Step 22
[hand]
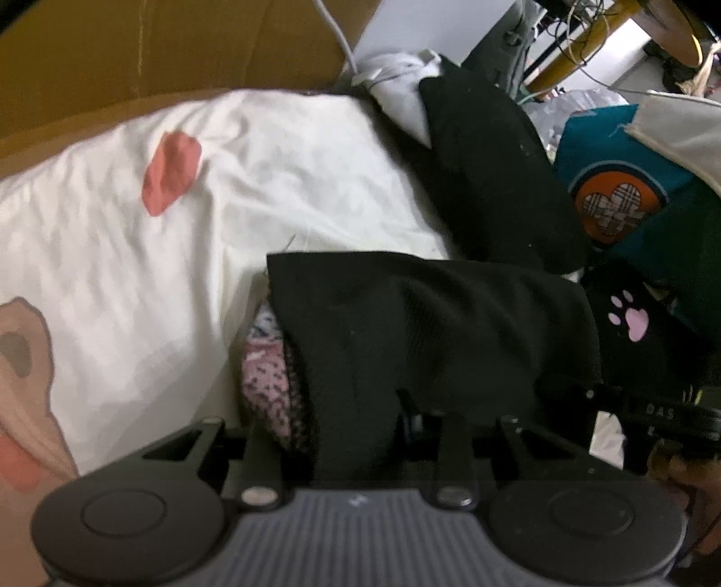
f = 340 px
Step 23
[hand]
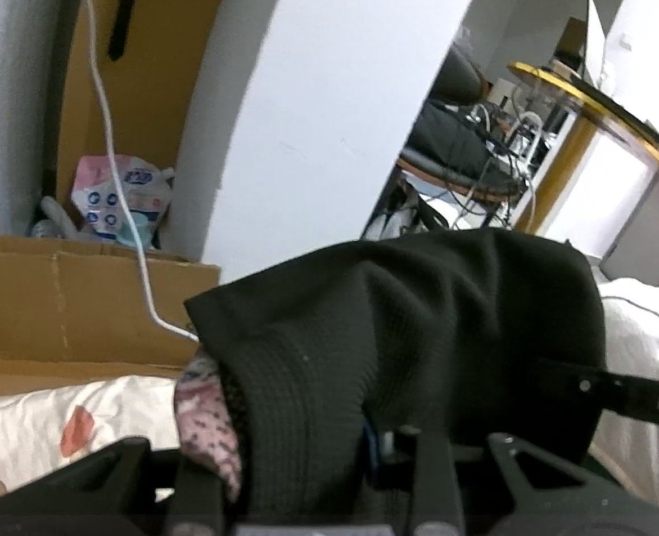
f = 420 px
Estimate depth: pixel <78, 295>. The camera is 19.7 inches from pixel <78, 295>.
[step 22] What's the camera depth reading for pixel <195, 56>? Around 8.7 inches.
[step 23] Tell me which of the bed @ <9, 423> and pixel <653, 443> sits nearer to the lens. The closer one is pixel <653, 443>.
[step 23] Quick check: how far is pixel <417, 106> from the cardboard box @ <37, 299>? They're about 22.9 inches apart.
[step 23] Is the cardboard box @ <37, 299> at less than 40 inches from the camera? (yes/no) yes
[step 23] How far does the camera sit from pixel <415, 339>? The depth is 5.4 inches.
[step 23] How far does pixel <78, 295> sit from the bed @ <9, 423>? Roughly 8.3 inches.
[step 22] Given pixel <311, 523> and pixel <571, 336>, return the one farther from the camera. That's pixel <571, 336>.
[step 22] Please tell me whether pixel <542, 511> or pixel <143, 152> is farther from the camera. Pixel <143, 152> is further away.
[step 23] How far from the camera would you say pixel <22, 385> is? About 19.2 inches.
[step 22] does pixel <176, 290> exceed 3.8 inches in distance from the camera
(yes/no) yes
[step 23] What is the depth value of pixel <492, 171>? Looks like 31.7 inches.
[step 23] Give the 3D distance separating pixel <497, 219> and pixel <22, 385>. It comes to 40.6 inches.
